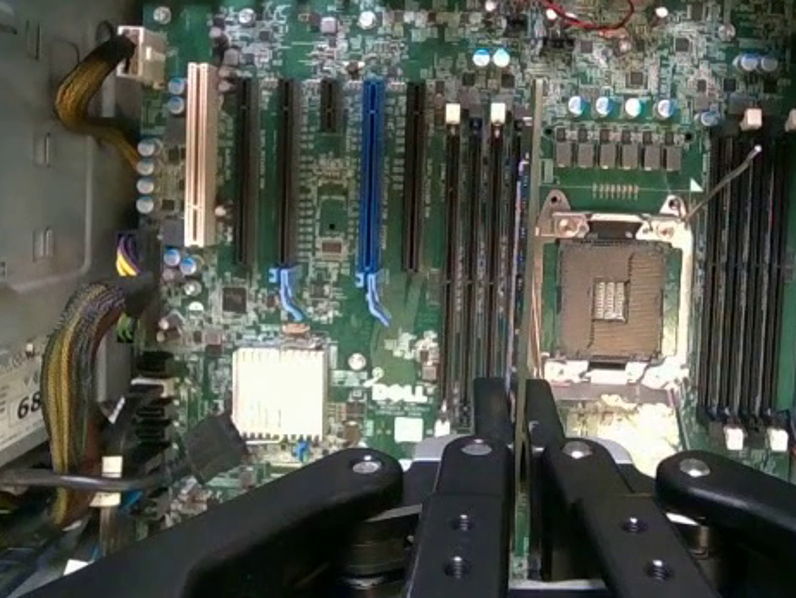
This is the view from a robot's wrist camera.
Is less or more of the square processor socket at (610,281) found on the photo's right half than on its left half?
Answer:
More.
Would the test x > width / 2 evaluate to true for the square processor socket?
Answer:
Yes.
